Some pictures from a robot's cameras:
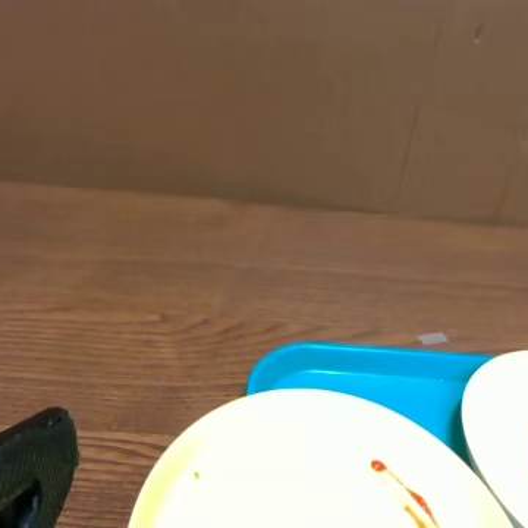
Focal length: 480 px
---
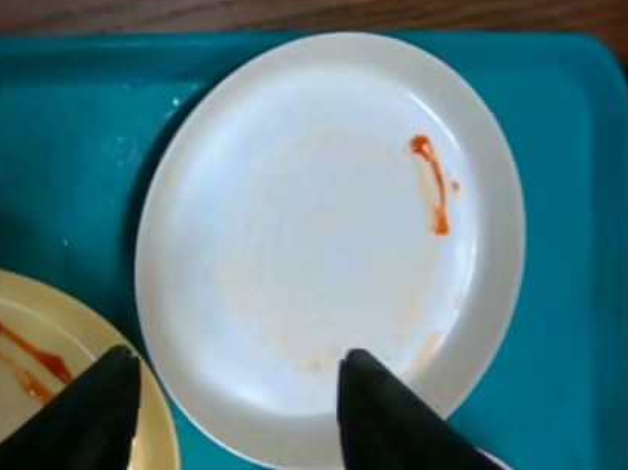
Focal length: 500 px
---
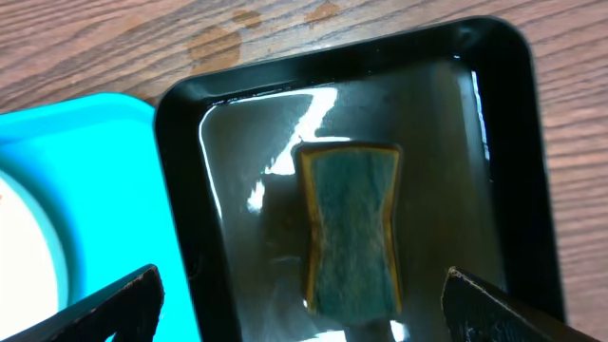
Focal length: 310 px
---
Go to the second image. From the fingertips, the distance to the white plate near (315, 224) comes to 5.5 in.
